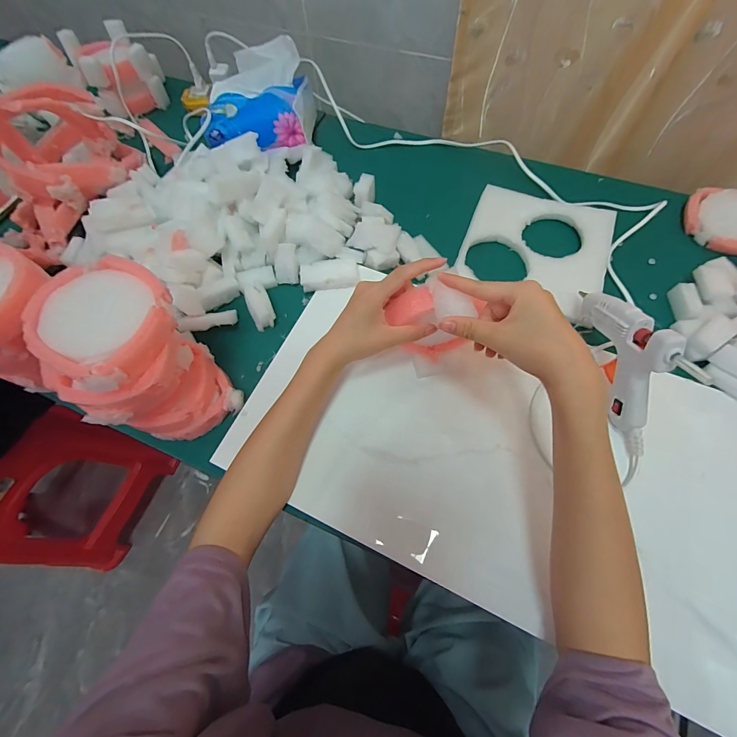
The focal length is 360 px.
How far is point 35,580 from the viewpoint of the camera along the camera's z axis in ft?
3.279

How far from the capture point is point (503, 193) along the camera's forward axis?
1.653ft

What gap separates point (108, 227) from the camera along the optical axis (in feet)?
1.488

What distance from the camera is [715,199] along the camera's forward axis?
18.36 inches

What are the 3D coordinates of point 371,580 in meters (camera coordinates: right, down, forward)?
(0.005, 0.312, 0.523)

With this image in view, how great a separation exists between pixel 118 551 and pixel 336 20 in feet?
4.491

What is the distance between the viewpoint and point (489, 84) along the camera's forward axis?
596 mm

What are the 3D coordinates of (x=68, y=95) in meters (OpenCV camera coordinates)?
(-0.416, -0.378, 0.493)

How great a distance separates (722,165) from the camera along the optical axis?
1.842 ft

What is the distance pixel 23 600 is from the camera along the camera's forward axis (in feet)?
3.228

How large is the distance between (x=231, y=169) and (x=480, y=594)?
0.573 metres

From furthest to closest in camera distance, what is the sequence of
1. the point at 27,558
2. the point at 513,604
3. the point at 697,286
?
the point at 27,558 → the point at 697,286 → the point at 513,604

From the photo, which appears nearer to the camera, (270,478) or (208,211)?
(270,478)

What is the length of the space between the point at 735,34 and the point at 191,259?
730 millimetres

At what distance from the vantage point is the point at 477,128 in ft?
2.176

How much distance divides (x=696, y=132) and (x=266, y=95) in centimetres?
65.4

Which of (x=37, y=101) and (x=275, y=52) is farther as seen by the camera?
(x=275, y=52)

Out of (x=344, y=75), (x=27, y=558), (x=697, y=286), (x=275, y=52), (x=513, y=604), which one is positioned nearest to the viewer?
(x=513, y=604)

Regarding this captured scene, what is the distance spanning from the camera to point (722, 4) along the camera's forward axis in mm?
430

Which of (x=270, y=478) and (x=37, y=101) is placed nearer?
(x=270, y=478)

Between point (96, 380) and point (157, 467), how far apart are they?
941mm

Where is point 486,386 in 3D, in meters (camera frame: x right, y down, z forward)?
(0.134, 0.020, 0.406)

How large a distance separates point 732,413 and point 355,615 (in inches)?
19.57
